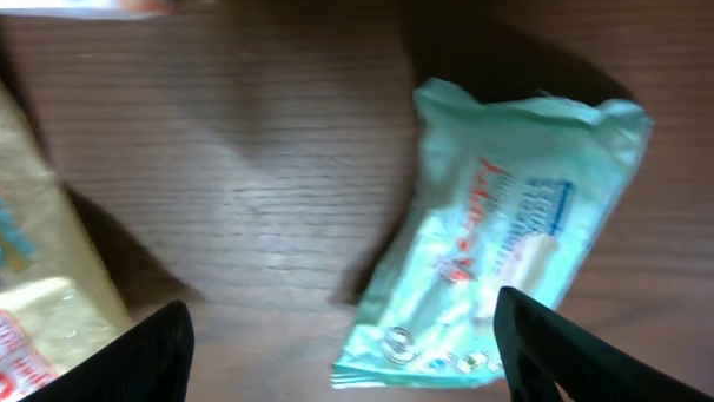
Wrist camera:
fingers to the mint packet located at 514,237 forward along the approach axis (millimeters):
28
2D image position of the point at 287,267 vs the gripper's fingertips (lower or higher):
higher
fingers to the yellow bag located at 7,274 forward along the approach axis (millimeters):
23
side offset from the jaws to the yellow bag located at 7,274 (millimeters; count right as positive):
-101
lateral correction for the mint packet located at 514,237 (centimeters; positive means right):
5.5
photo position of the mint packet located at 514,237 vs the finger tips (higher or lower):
higher
